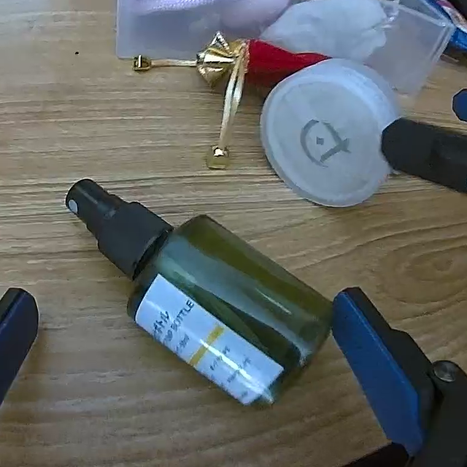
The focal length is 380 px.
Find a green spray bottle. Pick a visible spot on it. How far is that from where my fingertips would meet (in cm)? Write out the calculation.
Where the fingertips would meet: pixel (184, 285), depth ≈ 13.1 cm
Green spray bottle: pixel (216, 307), depth ≈ 9.9 cm
Forward = object depth - fingertip depth = 9.9 - 13.1 = -3.2 cm
Right of the fingertips ≈ 0.9 cm
Down from the fingertips ≈ -0.2 cm
Distance = √(forward² + right² + down²) = √((-3.2)² + 0.9² + (-0.2)²) = 3.3 cm
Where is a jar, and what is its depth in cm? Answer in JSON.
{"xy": [330, 135], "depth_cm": 15.1}
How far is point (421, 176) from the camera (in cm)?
10.6
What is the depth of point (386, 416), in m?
0.067
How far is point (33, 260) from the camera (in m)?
0.134
